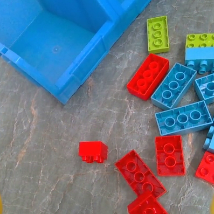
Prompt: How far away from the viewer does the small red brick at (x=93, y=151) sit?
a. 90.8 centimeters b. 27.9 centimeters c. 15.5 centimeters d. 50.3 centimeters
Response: b

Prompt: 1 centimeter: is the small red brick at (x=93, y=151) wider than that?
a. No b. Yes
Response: b

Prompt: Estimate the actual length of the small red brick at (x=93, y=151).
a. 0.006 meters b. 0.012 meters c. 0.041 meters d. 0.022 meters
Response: c

